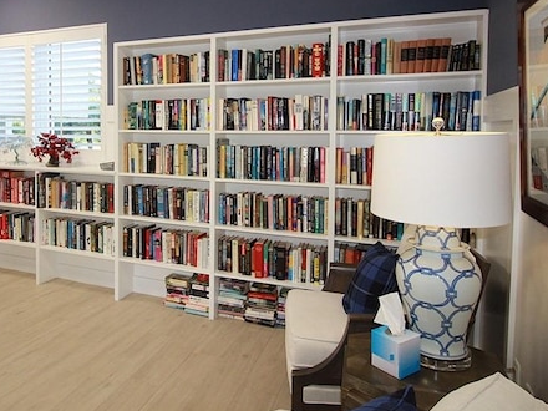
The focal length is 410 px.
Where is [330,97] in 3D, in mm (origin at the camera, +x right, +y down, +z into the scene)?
(359, -690, 2552)

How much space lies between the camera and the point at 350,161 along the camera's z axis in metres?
2.58

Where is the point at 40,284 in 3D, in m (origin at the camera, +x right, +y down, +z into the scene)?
(-2.03, 0.68, 3.55)

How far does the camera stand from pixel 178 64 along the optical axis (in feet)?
9.53

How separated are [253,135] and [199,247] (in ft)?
3.00

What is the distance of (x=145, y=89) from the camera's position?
312cm

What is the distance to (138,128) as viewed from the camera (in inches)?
122

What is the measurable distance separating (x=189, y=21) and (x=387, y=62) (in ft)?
5.17

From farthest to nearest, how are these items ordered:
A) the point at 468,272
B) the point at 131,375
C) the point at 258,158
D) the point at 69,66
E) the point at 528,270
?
the point at 69,66, the point at 258,158, the point at 131,375, the point at 528,270, the point at 468,272

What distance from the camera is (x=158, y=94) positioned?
3.24 m

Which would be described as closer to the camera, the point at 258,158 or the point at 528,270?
the point at 528,270

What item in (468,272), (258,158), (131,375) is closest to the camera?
(468,272)

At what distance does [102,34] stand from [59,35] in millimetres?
496

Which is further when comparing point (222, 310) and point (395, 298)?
point (222, 310)

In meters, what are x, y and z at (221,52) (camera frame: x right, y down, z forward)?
(-0.38, -1.08, 2.80)

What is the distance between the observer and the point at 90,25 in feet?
11.0

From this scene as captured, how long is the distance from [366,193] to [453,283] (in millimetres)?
1545

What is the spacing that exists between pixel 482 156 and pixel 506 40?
1071mm

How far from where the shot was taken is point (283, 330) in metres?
2.85

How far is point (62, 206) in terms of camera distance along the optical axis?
3.42 meters

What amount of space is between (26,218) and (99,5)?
6.50 feet

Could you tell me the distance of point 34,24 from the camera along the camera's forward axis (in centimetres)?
358

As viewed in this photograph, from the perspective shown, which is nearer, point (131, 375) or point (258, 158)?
point (131, 375)
